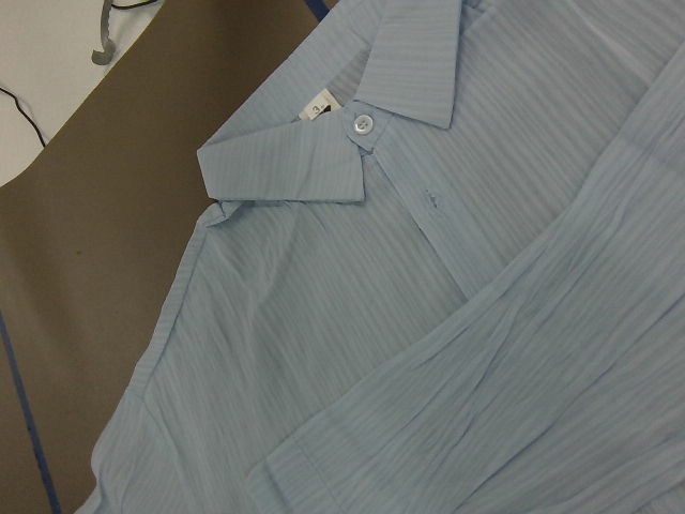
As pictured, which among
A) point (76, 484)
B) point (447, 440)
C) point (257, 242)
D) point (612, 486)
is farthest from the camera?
point (76, 484)

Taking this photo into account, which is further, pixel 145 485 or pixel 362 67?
pixel 145 485

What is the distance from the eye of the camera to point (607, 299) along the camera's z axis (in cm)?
23.4

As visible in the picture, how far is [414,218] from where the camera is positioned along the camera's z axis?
28.0 centimetres

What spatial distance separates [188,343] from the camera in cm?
35.0

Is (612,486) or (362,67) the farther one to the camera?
(362,67)

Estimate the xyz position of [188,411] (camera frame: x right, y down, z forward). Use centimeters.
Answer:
(-10.7, 10.8, 34.3)

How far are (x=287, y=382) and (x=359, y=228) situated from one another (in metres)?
0.106

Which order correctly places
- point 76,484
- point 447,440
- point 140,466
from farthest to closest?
point 76,484 → point 140,466 → point 447,440

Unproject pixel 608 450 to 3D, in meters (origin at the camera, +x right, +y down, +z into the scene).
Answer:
(0.121, 0.089, 0.226)

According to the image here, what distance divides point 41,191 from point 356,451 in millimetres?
371

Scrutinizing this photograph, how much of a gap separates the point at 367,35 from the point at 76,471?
1.279 feet

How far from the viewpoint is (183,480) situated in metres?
0.338

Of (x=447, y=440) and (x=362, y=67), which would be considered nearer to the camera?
(x=447, y=440)

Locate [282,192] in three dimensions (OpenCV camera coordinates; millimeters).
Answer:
(-41, -42, 327)

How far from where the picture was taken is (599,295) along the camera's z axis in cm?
23.6

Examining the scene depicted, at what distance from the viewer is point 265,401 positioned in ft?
1.029

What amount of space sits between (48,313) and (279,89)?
0.280 metres

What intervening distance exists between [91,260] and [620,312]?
0.381 meters

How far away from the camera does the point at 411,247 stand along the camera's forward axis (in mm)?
283

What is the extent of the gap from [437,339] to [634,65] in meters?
0.168

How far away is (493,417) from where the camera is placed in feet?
0.823

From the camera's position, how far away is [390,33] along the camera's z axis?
0.304 metres
